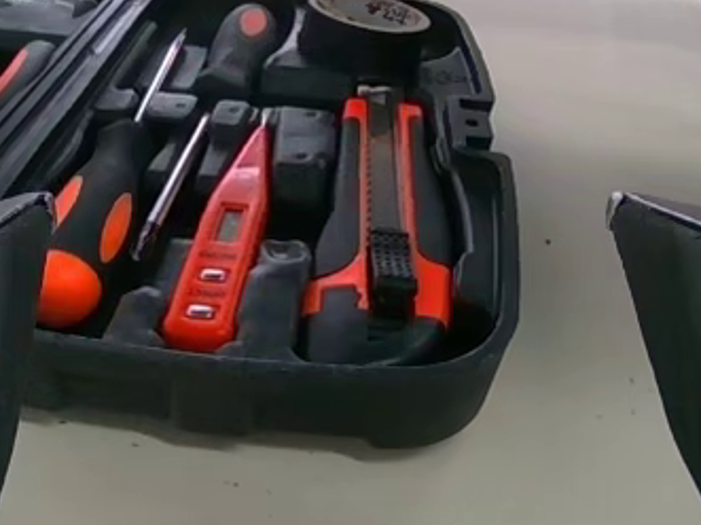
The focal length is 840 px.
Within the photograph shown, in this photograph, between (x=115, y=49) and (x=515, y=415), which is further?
(x=115, y=49)

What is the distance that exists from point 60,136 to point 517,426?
0.526ft

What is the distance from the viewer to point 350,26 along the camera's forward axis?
0.317 metres

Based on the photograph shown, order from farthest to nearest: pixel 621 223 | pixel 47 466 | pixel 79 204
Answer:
pixel 79 204 > pixel 47 466 > pixel 621 223

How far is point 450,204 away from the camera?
255mm

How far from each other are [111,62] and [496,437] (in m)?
0.191

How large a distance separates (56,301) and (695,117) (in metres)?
0.286

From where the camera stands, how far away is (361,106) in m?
0.296

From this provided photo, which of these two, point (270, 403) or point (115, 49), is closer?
point (270, 403)

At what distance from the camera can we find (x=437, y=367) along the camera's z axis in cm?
18.8

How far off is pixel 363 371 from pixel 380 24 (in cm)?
17.9

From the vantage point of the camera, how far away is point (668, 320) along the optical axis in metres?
0.095

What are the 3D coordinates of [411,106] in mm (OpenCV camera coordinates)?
(22, -56, 300)

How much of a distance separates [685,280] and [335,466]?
0.401 feet

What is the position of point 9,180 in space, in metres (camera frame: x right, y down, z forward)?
(-0.096, -0.023, 0.226)

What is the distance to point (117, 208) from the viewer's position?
229 millimetres

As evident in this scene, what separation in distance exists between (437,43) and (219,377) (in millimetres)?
220

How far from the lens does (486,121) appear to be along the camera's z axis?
0.282m

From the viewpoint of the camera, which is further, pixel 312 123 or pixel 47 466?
pixel 312 123

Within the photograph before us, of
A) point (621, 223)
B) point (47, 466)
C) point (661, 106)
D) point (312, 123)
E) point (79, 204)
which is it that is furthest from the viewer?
point (661, 106)

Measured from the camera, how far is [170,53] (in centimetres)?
32.2

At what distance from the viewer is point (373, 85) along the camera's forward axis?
317 mm

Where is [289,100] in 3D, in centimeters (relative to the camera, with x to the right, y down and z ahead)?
(-2.3, -6.1, 31.1)
